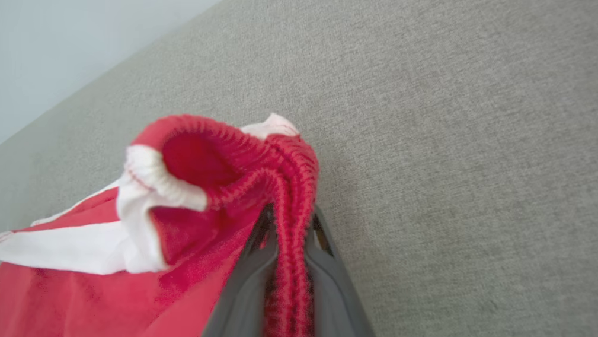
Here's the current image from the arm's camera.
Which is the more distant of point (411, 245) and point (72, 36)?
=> point (72, 36)
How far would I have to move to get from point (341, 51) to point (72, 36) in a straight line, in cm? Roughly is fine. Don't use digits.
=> fifty-six centimetres
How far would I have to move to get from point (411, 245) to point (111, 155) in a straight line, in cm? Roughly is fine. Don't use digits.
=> twenty-seven centimetres
